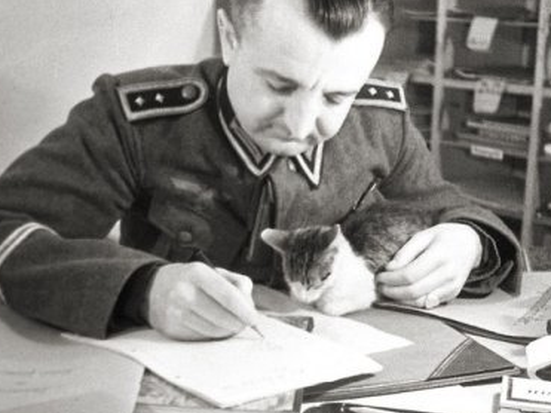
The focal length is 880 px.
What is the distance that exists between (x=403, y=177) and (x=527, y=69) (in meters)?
1.50

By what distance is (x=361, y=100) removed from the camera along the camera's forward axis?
1.27m

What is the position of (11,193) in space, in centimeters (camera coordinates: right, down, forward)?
(-30, -1, 102)

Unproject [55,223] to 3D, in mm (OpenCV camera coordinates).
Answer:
(-255, 20, 1042)

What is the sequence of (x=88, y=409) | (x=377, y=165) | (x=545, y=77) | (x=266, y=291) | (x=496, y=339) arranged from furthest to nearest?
(x=545, y=77) > (x=377, y=165) > (x=266, y=291) > (x=496, y=339) > (x=88, y=409)

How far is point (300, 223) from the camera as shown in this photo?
124 cm

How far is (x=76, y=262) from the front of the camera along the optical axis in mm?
876

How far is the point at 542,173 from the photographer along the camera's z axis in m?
2.48

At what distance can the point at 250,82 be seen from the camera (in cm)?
103

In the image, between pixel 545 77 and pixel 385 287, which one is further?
pixel 545 77

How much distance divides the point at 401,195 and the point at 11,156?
559 millimetres

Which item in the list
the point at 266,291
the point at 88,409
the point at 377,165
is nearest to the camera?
the point at 88,409

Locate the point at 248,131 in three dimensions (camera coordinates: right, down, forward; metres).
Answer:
(-0.03, -0.09, 1.09)

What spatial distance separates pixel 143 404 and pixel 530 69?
2.23 metres

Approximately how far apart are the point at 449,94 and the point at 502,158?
26 centimetres

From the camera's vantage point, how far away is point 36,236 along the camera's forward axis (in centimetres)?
94

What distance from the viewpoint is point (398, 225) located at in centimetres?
117

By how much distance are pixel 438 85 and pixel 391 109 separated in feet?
4.48

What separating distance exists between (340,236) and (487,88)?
1459mm

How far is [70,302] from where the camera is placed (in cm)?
82

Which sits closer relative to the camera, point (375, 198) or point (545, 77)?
point (375, 198)

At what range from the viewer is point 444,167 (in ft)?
9.03

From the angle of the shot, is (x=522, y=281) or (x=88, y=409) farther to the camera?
(x=522, y=281)
